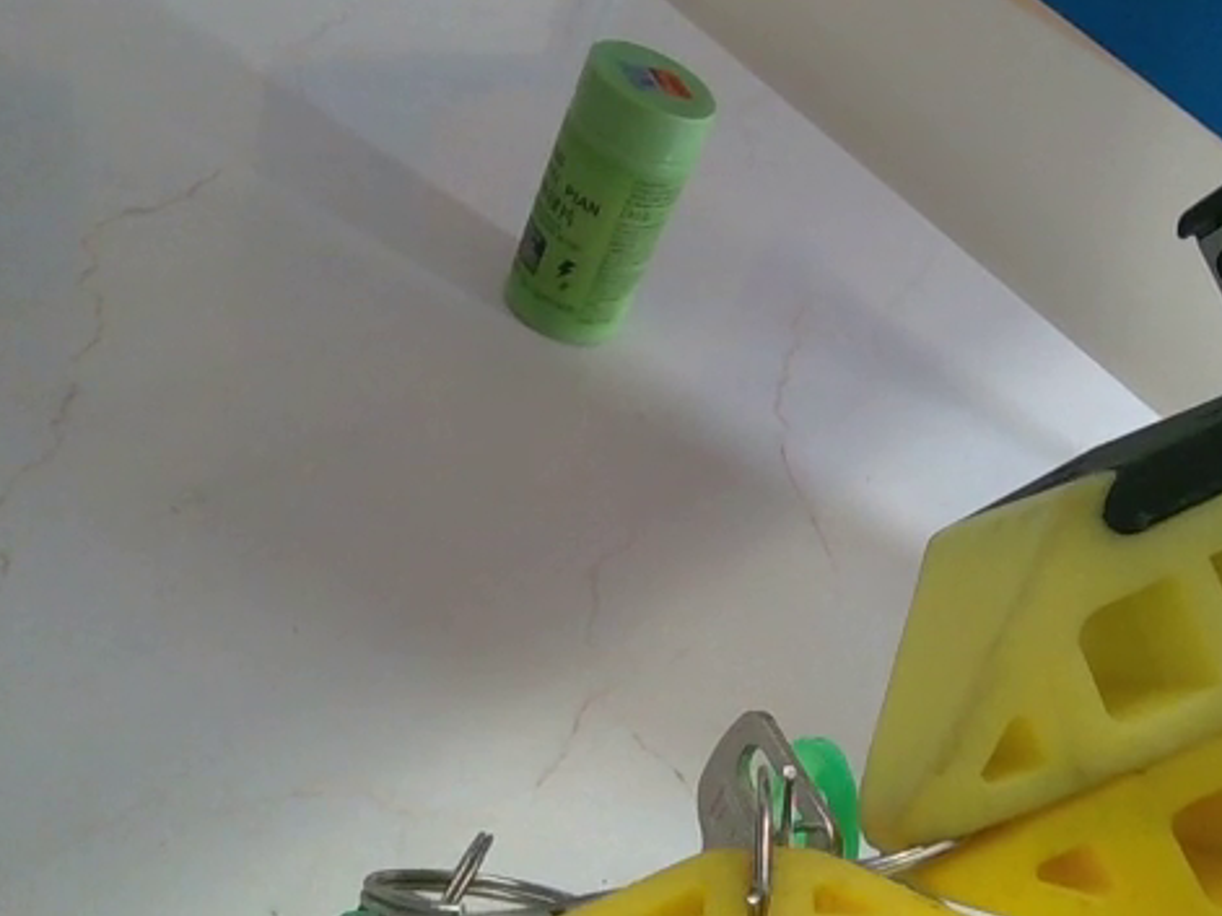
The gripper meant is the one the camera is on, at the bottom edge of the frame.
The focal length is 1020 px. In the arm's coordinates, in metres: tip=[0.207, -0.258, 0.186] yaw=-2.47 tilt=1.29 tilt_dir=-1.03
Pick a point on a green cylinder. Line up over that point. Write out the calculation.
Green cylinder: at (642, 112)
Going straight down, the gripper lands: below the image
Offset right in the image ~ -0.015 m
Offset up in the image ~ 0.308 m
Image right, in the arm's axes = (cos(yaw), sin(yaw)) = (cos(-2.47), sin(-2.47)) = (-0.783, -0.622)
Image up, in the arm's axes = (-sin(yaw), cos(yaw)) = (0.622, -0.783)
Move = offset right * image right + offset up * image up = -0.015 * (-0.783, -0.622) + 0.308 * (0.622, -0.783) = (0.203, -0.232) m
Goal = tip + move = (0.207, -0.258) + (0.203, -0.232) = (0.410, -0.490) m
Distance to move = sqrt(0.203**2 + (-0.232)**2) = 0.308 m
Lined up before the move (within 0.02 m)? 0.308 >= 0.02, so no
